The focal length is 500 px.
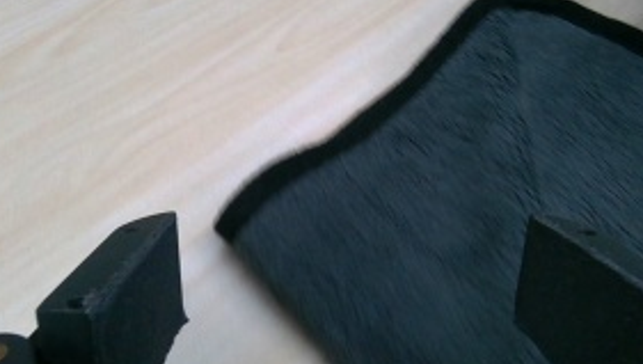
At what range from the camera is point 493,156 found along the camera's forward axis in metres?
0.182

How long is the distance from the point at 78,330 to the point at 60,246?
0.111m

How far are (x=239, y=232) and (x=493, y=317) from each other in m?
0.083

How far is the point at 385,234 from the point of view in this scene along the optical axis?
0.159 meters

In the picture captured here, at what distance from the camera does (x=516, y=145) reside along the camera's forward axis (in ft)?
0.611

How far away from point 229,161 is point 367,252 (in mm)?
65

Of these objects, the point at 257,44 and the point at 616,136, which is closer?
the point at 616,136

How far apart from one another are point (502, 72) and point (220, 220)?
128mm

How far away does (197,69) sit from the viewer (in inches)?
8.52

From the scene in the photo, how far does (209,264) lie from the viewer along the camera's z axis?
0.160m

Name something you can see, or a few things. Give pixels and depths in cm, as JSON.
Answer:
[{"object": "cloth", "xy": [532, 200], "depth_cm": 17.0}]

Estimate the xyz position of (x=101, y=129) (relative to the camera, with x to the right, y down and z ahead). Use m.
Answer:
(-0.087, -0.021, 0.194)

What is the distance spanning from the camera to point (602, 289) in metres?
0.078

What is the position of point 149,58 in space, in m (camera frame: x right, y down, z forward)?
(-0.076, -0.054, 0.220)

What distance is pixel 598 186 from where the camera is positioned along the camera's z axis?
0.175 meters

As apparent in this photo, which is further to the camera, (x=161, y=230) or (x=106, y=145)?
(x=106, y=145)

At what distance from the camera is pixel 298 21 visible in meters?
0.238

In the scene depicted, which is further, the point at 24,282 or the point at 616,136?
the point at 616,136
